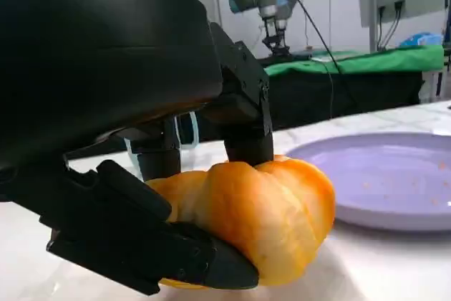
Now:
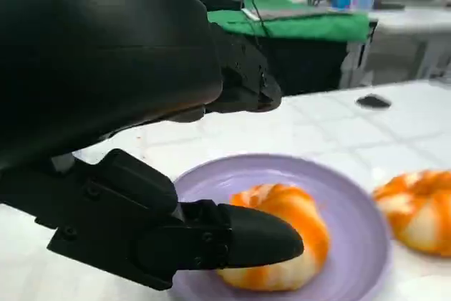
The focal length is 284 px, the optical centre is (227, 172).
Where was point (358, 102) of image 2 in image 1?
[448, 108]
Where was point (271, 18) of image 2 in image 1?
[341, 59]
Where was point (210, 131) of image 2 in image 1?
[301, 135]
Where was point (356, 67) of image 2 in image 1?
[435, 95]
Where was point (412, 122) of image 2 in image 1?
out of view
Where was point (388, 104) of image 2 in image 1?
out of view
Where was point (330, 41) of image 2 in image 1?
[403, 72]
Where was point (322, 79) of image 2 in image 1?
hidden
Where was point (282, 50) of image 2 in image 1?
[355, 84]
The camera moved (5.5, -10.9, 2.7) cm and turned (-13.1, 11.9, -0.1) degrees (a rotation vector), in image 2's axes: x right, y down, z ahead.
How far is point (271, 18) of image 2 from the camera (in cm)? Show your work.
In image 1: (341, 59)
Lens distortion: small
With the camera's turn undone = (341, 59) rotated by (13.1, -11.9, 0.1) degrees = (287, -15)
Shift in y = -15 - 18 = -33 px
Pixels from centre = -15 - 172 = -187 px
Depth = (focal length * move down - pixels from centre * move ahead) / shift = (284 * (-10.9) - (-187) * 2.7) / (-33) = (-3095.6 - (-504.9)) / (-33) = -2590.7 / (-33) = 78.5 cm
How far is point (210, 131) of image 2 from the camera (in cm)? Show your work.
In image 1: (301, 135)
Lens distortion: small
With the camera's turn undone = (301, 135) rotated by (13.1, -11.9, 0.1) degrees = (243, 68)
Shift in y = 68 - 131 = -63 px
Pixels from centre = 68 - 172 = -104 px
Depth = (focal length * move down - pixels from centre * move ahead) / shift = (284 * (-10.9) - (-104) * 2.7) / (-63) = (-3095.6 - (-280.8)) / (-63) = -2814.8 / (-63) = 44.7 cm
